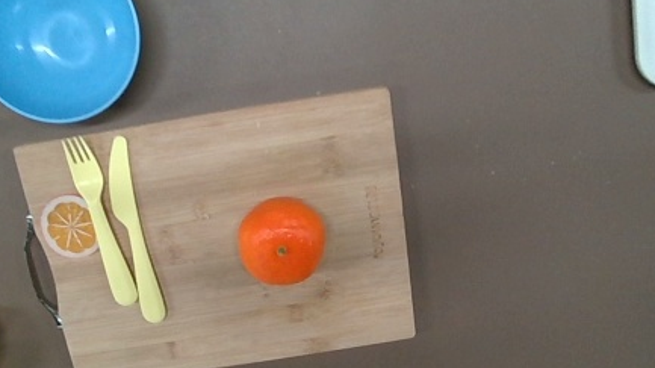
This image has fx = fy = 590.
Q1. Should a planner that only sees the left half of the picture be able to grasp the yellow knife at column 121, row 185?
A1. Yes

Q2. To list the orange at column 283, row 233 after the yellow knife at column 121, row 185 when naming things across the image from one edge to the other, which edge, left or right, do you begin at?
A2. Left

